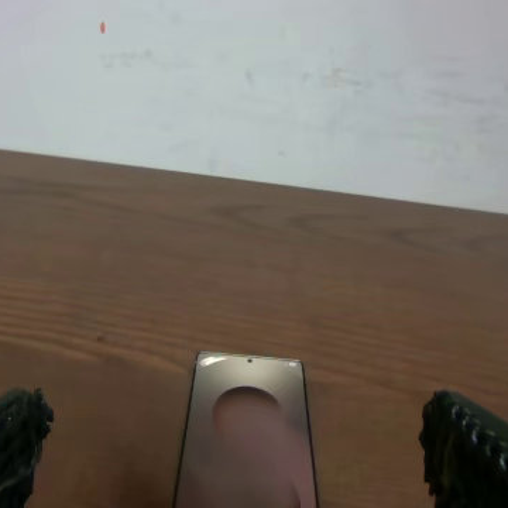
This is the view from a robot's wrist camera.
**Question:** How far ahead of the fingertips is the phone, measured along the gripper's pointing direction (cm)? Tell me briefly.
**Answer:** 11.7 centimeters ahead.

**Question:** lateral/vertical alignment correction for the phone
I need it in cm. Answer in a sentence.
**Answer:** The move is 0.7 centimeters right and 15.2 centimeters down.

